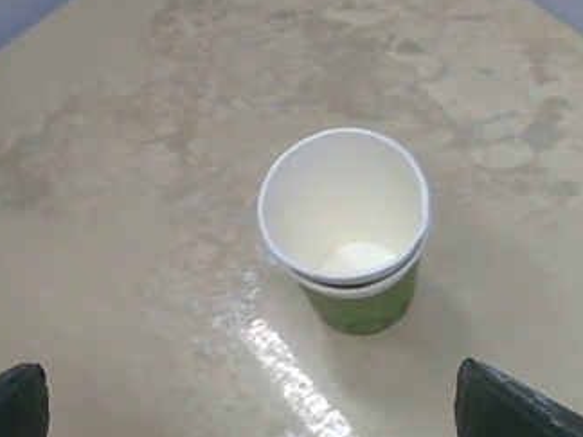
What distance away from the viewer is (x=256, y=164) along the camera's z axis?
54.4cm

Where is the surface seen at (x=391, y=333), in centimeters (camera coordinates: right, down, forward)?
(6.4, 7.5, 45.7)

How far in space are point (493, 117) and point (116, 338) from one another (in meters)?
0.314

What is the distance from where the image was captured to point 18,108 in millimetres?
620

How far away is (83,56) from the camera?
0.637m

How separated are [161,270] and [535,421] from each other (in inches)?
16.80

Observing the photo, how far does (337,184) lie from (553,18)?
0.273 m

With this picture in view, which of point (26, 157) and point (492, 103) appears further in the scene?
point (26, 157)

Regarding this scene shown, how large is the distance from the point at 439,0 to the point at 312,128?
0.153 m

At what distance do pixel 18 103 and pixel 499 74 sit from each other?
1.316 ft

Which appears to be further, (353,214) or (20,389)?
(353,214)

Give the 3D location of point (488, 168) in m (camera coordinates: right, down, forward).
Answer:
(0.137, -0.034, 0.507)

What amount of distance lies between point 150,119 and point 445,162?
0.784ft

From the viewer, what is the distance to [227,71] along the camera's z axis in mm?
597

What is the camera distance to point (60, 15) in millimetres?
671

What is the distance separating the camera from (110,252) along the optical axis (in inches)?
20.77

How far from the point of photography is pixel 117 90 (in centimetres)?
60.9

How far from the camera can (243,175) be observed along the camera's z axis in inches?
21.31

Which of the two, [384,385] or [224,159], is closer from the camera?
[384,385]

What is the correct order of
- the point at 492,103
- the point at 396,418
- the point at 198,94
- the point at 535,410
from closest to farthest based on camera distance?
the point at 535,410 → the point at 396,418 → the point at 492,103 → the point at 198,94

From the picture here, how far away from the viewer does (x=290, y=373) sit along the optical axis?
17.93 inches

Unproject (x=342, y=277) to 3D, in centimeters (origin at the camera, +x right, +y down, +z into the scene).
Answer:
(2.5, 2.9, 34.5)

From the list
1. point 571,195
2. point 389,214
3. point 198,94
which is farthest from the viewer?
point 198,94
